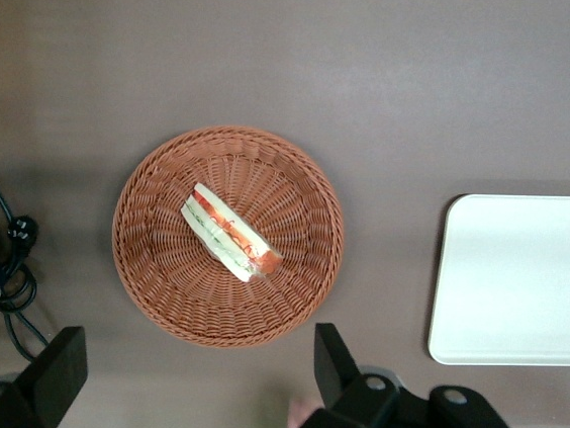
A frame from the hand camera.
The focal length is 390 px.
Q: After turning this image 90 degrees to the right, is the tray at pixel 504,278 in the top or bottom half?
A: Bottom.
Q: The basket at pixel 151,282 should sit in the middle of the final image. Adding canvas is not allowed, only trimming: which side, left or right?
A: Right.
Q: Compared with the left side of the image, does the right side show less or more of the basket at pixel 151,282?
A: Less.
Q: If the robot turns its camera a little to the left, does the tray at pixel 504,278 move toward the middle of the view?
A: No.
